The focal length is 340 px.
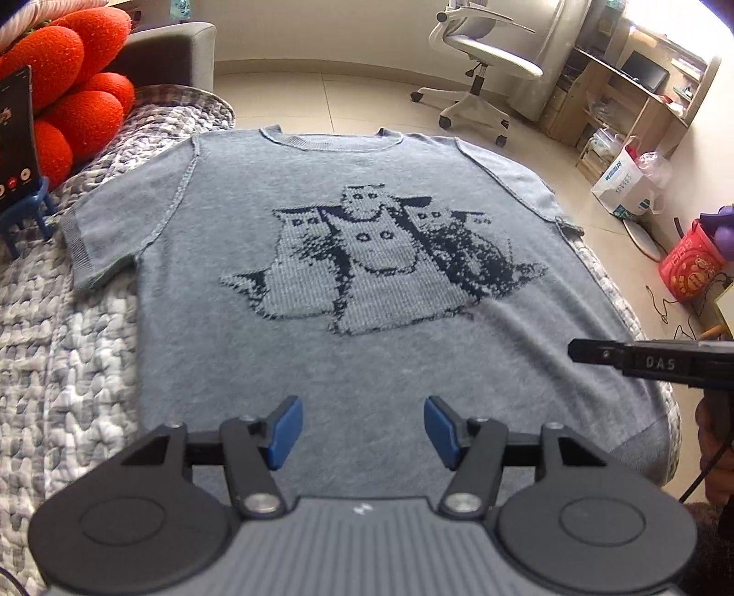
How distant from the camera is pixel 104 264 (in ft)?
0.742

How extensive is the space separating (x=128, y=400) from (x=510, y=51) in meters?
2.424

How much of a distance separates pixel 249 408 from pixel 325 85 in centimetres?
187.0

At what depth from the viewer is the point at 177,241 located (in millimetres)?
245

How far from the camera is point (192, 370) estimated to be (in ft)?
0.649

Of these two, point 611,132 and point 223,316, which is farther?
point 611,132

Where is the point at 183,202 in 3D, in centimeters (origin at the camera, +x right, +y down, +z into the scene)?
(-16.3, -11.0, 27.0)

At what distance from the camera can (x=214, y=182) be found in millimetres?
291

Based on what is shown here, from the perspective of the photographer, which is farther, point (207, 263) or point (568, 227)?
point (568, 227)

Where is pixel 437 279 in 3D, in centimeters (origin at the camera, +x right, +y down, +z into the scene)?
(6.2, -3.5, 27.2)

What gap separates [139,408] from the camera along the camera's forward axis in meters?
0.176

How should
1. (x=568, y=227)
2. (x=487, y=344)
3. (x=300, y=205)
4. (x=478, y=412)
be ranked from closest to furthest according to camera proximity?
(x=478, y=412)
(x=487, y=344)
(x=300, y=205)
(x=568, y=227)

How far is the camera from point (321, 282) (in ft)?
0.827

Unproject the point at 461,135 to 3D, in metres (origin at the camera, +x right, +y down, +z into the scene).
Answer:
(0.468, -0.881, 1.390)

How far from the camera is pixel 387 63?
5.361 ft

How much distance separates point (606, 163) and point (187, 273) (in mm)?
2036

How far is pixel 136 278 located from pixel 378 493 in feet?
0.770

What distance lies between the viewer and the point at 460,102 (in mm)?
1397

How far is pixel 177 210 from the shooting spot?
264 millimetres

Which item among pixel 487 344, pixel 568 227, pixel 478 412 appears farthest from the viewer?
pixel 568 227

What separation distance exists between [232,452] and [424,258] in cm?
23.9

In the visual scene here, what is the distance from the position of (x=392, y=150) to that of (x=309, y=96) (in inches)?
53.61

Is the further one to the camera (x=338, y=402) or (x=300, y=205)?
(x=300, y=205)
